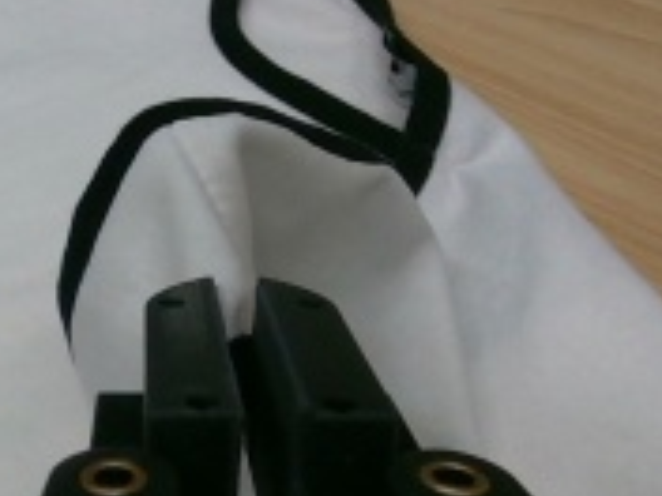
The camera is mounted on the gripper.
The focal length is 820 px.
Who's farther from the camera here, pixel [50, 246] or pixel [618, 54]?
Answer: Pixel [618, 54]
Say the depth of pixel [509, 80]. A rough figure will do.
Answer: 10 inches
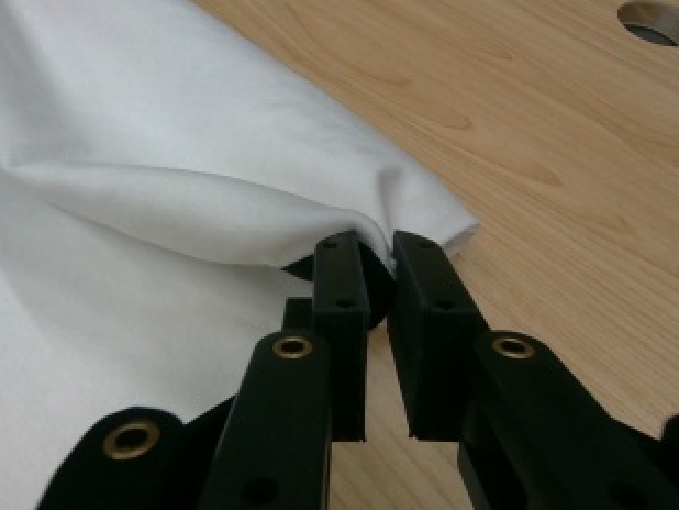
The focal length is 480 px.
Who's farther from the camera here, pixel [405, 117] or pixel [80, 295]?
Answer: Pixel [405, 117]
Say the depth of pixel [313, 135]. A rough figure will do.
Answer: 7 inches
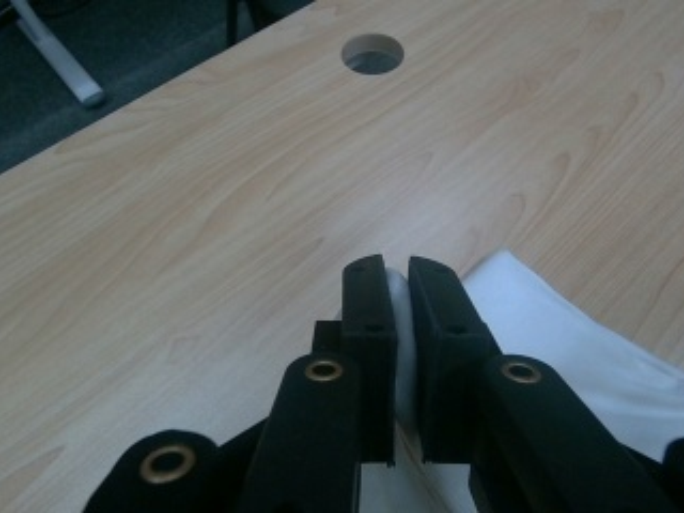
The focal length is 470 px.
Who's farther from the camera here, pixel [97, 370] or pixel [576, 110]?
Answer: Pixel [576, 110]
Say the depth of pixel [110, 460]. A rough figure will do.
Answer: 9 inches
